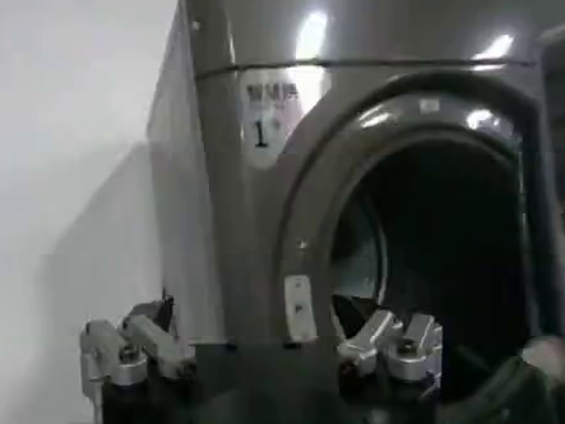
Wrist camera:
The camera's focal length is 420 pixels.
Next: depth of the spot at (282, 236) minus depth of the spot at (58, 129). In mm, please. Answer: -657
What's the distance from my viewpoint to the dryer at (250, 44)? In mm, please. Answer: 568
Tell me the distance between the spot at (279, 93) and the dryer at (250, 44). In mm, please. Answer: 79
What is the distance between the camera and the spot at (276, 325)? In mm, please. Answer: 560
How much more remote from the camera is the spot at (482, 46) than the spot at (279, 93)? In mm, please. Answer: 103
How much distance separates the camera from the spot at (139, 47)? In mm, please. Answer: 1338
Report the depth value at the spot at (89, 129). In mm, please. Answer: 1259
